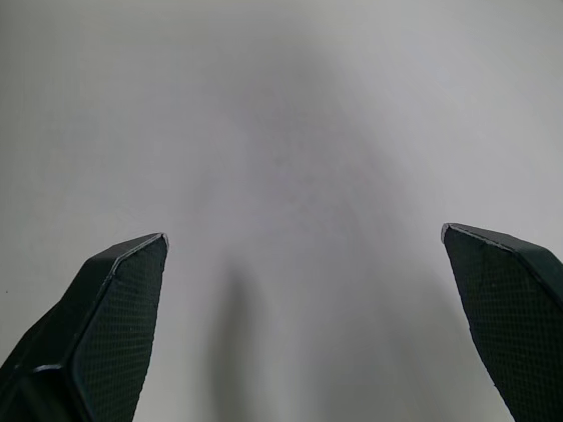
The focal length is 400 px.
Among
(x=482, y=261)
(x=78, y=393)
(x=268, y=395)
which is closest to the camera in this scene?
(x=78, y=393)

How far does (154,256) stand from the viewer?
0.302 ft

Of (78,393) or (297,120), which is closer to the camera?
(78,393)

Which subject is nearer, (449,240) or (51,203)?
(449,240)

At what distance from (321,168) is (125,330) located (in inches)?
5.16

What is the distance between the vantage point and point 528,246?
0.076 meters

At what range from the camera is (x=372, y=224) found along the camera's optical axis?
17.1 cm

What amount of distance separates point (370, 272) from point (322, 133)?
0.079 metres

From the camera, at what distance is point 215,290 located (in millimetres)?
142

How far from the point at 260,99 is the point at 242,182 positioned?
57 mm

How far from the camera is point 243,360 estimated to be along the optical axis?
13.1 centimetres

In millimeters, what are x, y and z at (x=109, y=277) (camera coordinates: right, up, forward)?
(-30, -12, 67)

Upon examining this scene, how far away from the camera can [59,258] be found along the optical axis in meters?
0.137

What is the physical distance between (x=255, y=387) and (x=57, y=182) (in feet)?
0.362

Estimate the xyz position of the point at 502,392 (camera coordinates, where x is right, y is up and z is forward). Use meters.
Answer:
(0.043, -0.036, 0.077)

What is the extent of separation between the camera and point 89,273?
68 mm

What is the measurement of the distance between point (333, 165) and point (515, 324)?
0.125m

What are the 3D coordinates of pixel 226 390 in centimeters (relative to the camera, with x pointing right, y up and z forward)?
(-1.7, -5.7, 12.4)

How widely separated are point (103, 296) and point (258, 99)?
160mm

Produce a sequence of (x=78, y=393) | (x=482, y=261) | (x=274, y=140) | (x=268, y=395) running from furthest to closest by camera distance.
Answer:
(x=274, y=140) → (x=268, y=395) → (x=482, y=261) → (x=78, y=393)

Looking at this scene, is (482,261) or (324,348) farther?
(324,348)

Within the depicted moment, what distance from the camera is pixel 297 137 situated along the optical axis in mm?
195

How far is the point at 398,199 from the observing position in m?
0.184
